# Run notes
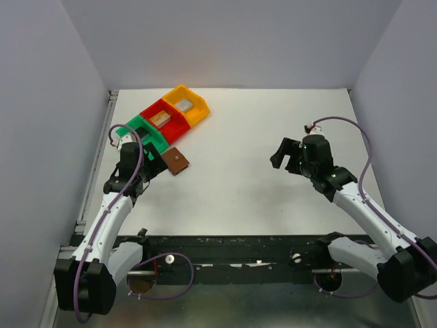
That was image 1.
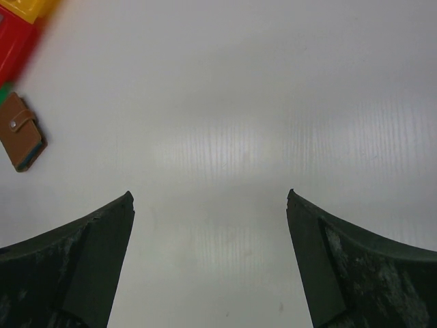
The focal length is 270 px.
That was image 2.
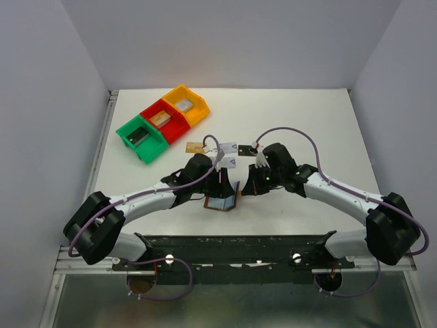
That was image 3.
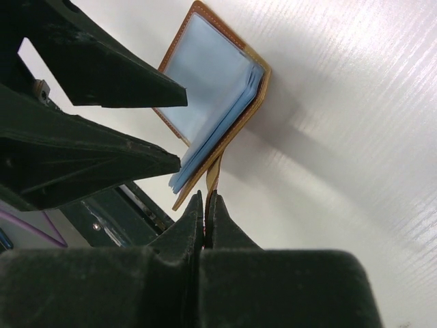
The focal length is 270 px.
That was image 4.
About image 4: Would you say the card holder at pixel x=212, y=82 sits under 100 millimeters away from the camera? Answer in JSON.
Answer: {"answer": false}
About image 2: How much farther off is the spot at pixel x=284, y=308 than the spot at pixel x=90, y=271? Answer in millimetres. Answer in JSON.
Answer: {"answer_mm": 177}
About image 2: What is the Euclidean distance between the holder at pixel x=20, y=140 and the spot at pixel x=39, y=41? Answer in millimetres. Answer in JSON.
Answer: {"answer_mm": 161}
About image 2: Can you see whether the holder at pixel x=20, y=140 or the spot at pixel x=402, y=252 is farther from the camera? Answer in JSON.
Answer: {"answer": "holder at pixel x=20, y=140"}
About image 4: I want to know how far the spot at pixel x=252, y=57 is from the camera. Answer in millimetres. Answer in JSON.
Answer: {"answer_mm": 204}
